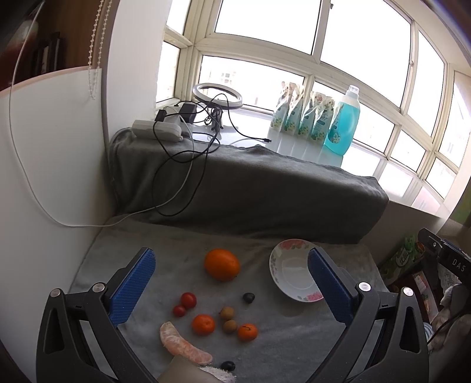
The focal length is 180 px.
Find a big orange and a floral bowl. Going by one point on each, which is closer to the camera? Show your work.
Big orange: pixel (221, 264), depth ≈ 35.7 cm
Floral bowl: pixel (290, 272), depth ≈ 39.6 cm
Comparison: 35.7 < 39.6
Closer: big orange
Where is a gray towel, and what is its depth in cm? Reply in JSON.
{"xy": [273, 333], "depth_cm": 27.3}
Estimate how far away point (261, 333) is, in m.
0.27
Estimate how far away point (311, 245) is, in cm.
46.2
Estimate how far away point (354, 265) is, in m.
0.44
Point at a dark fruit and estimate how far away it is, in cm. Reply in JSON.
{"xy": [249, 298], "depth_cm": 32.8}
